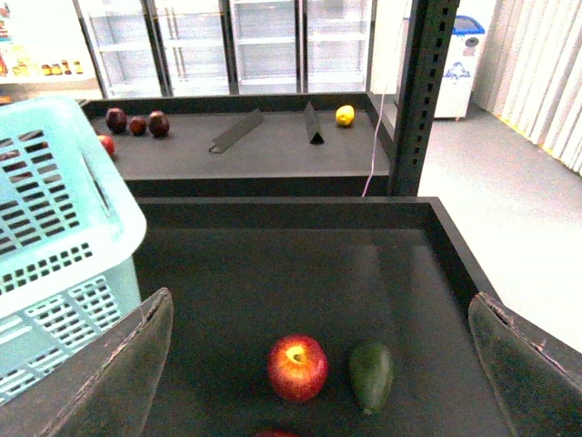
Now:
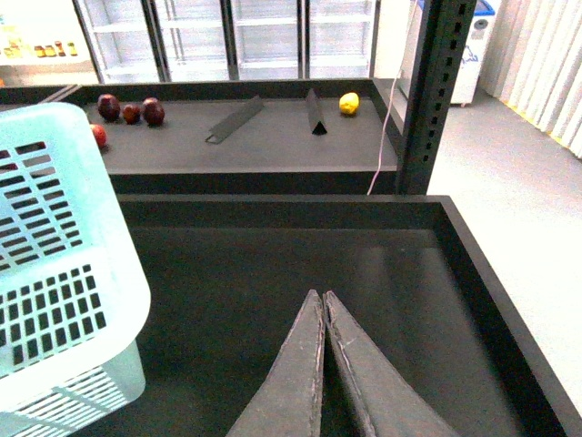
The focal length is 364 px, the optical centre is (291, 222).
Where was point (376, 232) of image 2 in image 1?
[370, 232]
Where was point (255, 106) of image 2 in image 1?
[256, 119]
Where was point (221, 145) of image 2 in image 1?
[223, 154]
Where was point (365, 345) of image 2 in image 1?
on the gripper
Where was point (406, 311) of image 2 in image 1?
[397, 302]
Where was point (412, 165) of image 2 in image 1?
[402, 168]
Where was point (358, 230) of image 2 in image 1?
[353, 230]
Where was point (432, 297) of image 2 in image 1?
[422, 289]
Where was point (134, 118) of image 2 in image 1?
[140, 130]
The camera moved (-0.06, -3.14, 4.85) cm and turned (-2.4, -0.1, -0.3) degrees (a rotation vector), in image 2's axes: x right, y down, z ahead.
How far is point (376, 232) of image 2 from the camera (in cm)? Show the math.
Match in image 1: (370, 232)
Lens distortion: small
Without the rotation = (370, 232) rotated by (2.4, 0.1, 0.3) degrees = (371, 217)
Parallax in y = 217 − 232 = -15 px
Pixels from centre = 217 − 222 = -5 px
Depth = (focal length × move down − pixels from centre × move ahead) / parallax = (364 × (-3.14) − (-5) × 4.85) / (-15) = (-1142.96 − (-24.25)) / (-15) = -1118.71 / (-15) = 74.6 cm
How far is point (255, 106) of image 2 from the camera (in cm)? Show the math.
Match in image 1: (256, 119)
Lens distortion: small
Without the rotation = (256, 119) rotated by (2.4, 0.1, 0.3) degrees = (257, 102)
Parallax in y = 102 − 106 = -4 px, too small to triangulate
Depth by eye ≈ 128.8 cm
